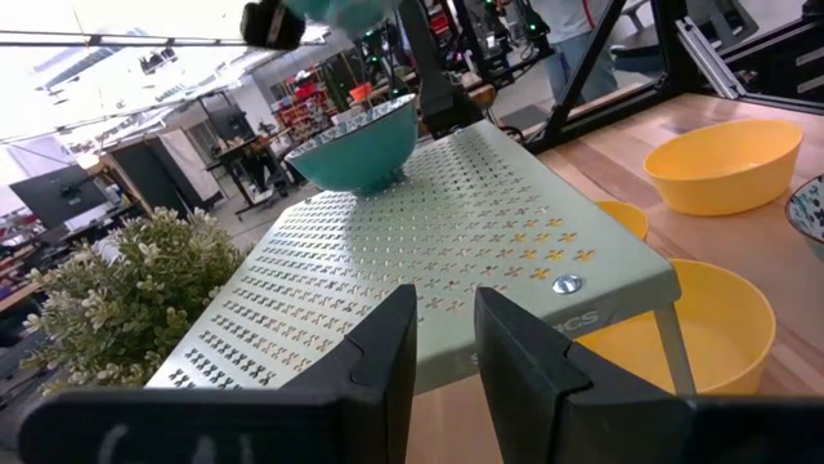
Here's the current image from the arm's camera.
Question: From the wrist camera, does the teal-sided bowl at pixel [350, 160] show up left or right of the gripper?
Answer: left

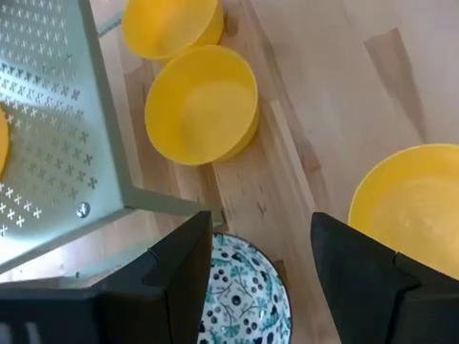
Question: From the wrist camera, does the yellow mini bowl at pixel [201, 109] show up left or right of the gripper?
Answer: left

